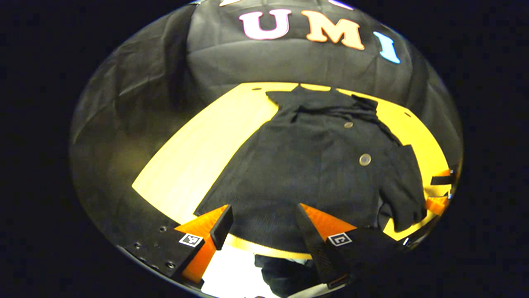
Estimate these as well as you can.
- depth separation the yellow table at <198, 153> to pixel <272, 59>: 30.5 centimetres
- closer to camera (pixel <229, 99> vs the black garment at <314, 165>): The black garment at <314, 165>
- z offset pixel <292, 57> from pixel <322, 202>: 37.5 centimetres
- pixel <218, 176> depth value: 19.5 centimetres
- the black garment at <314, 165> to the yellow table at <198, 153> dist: 21.7 centimetres
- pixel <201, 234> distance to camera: 6.9 centimetres
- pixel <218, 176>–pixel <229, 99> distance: 39.4 centimetres
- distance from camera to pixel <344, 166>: 17.4 centimetres
